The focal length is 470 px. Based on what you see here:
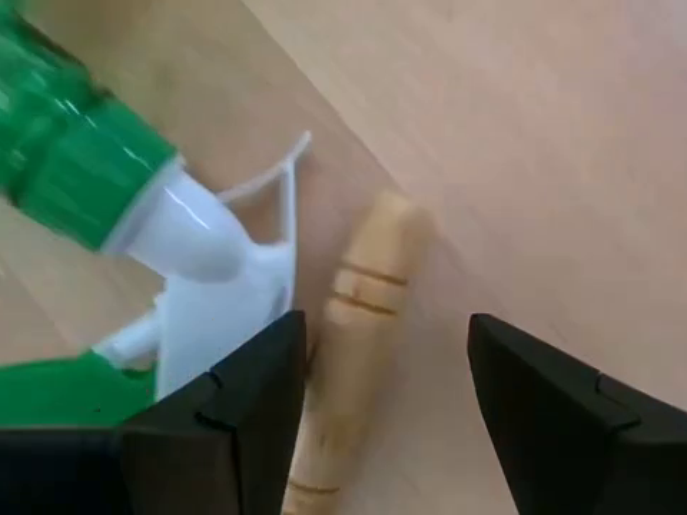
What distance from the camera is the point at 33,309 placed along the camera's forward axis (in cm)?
12.0

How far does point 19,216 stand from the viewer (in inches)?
4.81

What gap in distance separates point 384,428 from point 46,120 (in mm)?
99

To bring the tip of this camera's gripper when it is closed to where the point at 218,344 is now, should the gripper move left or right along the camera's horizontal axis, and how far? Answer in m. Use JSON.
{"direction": "left", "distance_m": 0.038}

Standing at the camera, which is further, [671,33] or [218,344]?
[671,33]

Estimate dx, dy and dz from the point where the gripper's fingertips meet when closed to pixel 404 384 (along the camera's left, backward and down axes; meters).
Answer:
(-0.004, -0.010, 0.014)

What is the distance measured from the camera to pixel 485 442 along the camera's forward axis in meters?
0.117

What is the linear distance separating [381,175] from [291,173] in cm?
2.4

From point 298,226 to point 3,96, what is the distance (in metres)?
0.066

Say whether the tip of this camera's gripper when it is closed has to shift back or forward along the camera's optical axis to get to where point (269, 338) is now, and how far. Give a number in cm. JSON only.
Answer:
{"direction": "back", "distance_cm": 2.0}

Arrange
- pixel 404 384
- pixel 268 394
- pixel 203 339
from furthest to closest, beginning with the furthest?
1. pixel 404 384
2. pixel 203 339
3. pixel 268 394

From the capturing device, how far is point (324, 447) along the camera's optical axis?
104mm

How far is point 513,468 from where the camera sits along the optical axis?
0.275 feet

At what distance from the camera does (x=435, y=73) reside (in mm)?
127

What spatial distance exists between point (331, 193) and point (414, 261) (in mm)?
30

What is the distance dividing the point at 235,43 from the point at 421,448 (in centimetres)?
11.9

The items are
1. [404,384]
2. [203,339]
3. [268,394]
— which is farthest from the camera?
[404,384]

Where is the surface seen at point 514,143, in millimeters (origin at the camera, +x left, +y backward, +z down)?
(-47, -125, -31)

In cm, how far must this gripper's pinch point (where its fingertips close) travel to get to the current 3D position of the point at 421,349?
1.5

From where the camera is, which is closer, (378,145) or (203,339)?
(203,339)

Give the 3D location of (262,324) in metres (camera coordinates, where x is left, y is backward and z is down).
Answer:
(0.017, -0.100, 0.014)

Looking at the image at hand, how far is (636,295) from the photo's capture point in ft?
0.399

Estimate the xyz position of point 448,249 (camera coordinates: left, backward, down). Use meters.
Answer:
(-0.028, -0.122, -0.002)

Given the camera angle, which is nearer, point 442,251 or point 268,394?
point 268,394

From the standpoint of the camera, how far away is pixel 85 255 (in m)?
0.121

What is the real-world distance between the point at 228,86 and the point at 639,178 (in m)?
0.115

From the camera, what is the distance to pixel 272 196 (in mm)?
122
